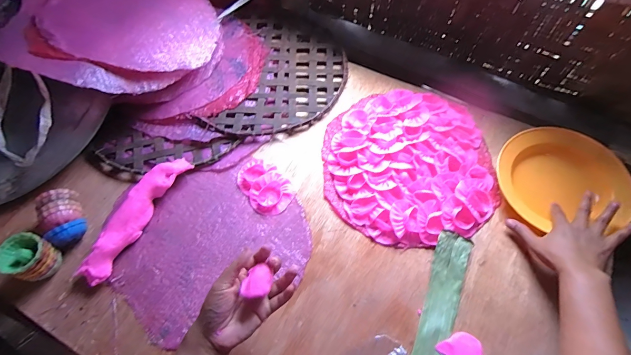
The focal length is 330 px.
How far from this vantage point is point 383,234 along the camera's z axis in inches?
22.90

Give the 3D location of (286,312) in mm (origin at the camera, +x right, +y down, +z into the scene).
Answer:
(-46, 214, 525)

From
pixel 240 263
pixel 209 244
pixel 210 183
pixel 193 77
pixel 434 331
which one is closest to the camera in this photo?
pixel 240 263

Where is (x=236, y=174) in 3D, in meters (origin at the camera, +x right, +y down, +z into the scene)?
(-0.151, -0.006, 0.634)

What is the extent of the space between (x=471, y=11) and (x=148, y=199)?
756 millimetres

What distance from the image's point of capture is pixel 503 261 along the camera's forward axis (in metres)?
0.56

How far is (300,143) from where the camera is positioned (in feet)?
2.21

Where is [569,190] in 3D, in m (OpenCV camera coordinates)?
(0.460, 0.024, 0.597)

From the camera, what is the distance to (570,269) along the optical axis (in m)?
0.46

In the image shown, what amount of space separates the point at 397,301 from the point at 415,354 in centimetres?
7.8

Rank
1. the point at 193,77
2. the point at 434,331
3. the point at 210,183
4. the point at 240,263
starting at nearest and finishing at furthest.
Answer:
1. the point at 240,263
2. the point at 434,331
3. the point at 210,183
4. the point at 193,77

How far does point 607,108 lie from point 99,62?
39.83 inches

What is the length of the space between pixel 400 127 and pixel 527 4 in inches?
13.35

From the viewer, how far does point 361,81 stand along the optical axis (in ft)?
2.44

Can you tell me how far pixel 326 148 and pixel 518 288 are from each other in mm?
411

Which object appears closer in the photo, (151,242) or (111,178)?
(151,242)

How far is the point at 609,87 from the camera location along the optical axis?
2.235ft

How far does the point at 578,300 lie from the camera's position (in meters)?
0.42

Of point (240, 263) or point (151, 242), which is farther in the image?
point (151, 242)

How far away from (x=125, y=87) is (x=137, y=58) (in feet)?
0.19

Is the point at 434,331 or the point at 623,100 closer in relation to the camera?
the point at 434,331

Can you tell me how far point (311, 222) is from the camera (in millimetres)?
596

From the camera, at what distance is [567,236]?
0.50 m
